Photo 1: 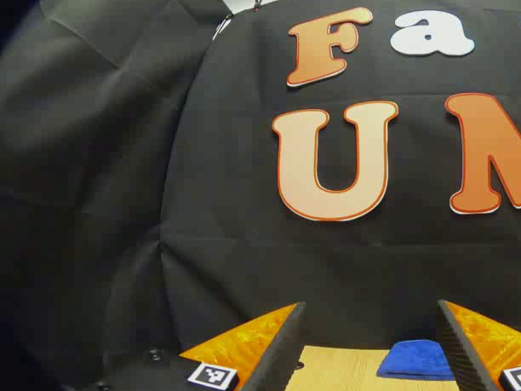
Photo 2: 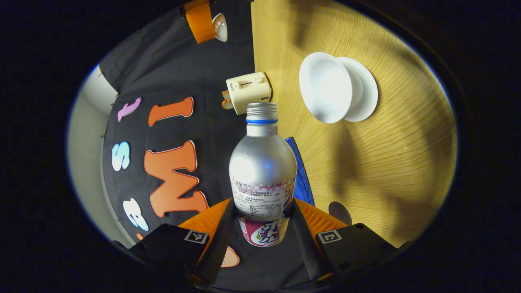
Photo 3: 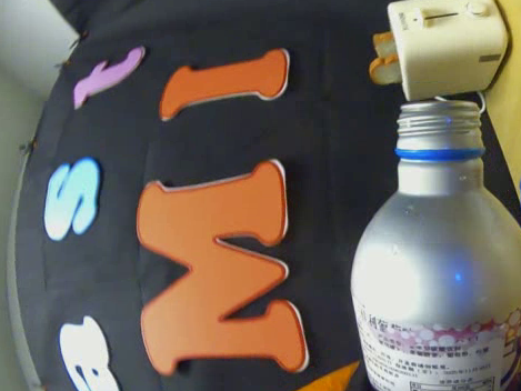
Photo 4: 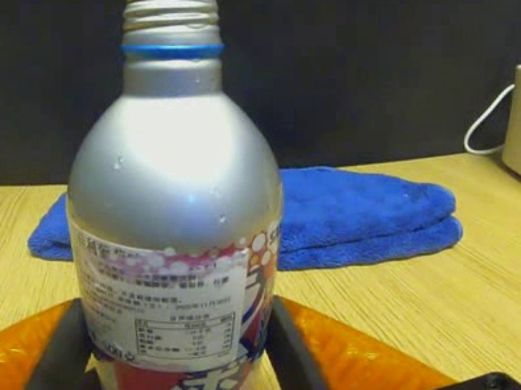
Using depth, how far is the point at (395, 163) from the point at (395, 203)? 20.6 centimeters
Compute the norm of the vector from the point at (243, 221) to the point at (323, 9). 34.9 centimeters
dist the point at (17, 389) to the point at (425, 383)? 10.3 centimeters
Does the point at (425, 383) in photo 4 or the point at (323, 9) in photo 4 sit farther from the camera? the point at (323, 9) in photo 4
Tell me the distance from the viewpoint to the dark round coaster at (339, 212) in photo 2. 19.6 centimeters
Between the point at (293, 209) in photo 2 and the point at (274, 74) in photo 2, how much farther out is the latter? 23.8 centimeters
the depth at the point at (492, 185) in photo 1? 40.1 centimeters
